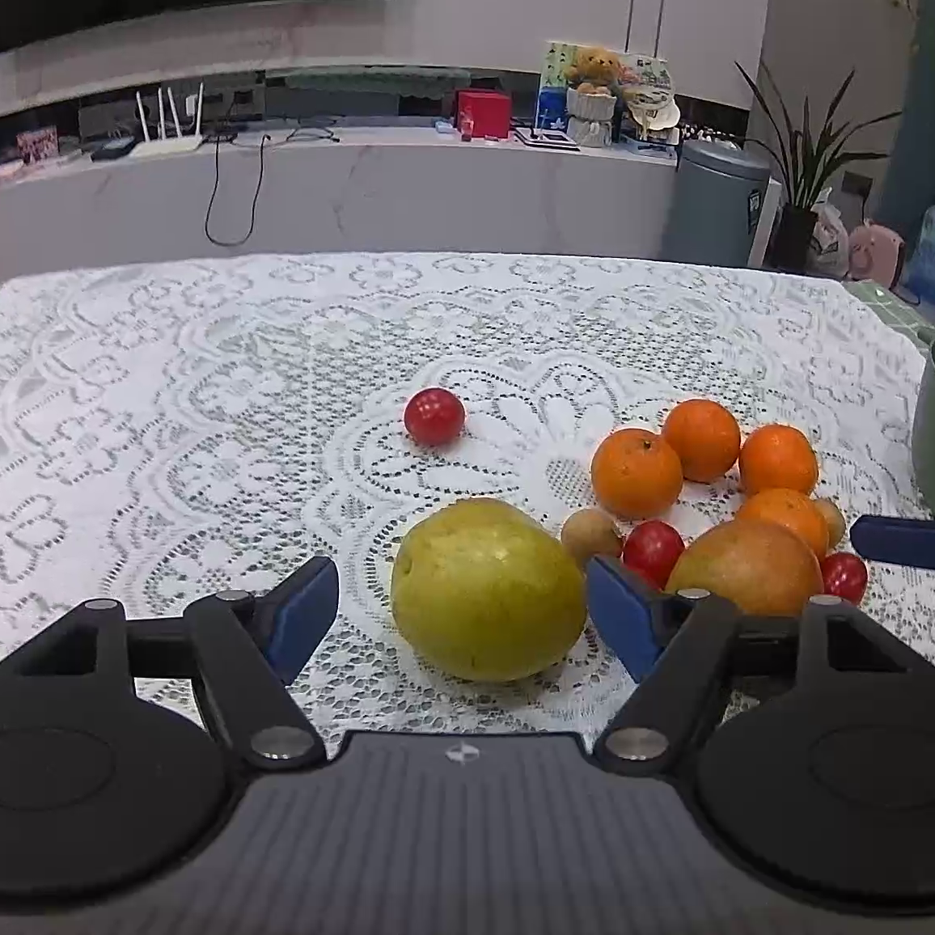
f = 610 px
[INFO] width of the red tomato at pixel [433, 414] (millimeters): 32
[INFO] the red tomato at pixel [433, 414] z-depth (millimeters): 311
